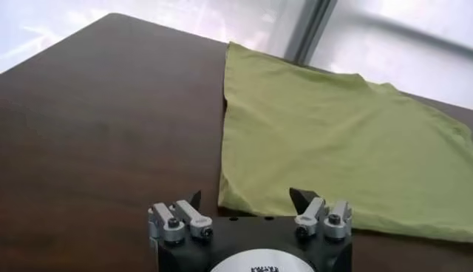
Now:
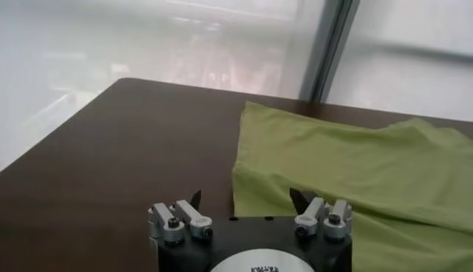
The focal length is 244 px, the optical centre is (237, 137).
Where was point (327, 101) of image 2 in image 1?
[309, 64]
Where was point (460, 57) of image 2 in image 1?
[434, 36]
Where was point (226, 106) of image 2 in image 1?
[214, 51]
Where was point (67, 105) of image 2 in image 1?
[53, 35]
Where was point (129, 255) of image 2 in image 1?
[124, 146]
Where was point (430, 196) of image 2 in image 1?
[375, 141]
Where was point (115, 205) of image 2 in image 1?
[111, 111]
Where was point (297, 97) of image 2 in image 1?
[282, 55]
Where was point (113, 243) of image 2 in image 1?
[110, 136]
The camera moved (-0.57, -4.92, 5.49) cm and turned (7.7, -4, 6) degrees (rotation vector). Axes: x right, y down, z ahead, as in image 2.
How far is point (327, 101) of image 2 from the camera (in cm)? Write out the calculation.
Match in image 1: (309, 64)
Lens distortion: small
Without the rotation = (309, 64) rotated by (-7.7, 4, -6) degrees = (319, 89)
Disparity in y = 89 - 101 = -12 px
Pixels from centre = 89 - 137 = -48 px
Depth = (focal length · move down - pixels from centre · move ahead) / disparity = (244 · (-4.92) - (-48) · 5.49) / (-12) = (-1200.48 - (-263.52)) / (-12) = -936.96 / (-12) = 78.1 cm
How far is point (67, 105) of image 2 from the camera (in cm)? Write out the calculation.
Match in image 1: (53, 35)
Lens distortion: small
Without the rotation = (53, 35) rotated by (-7.7, 4, -6) degrees = (78, 92)
Disparity in y = 92 - 105 = -13 px
Pixels from centre = 92 - 137 = -45 px
Depth = (focal length · move down - pixels from centre · move ahead) / disparity = (244 · (-4.92) - (-45) · 5.49) / (-13) = (-1200.48 - (-247.05)) / (-13) = -953.43 / (-13) = 73.3 cm
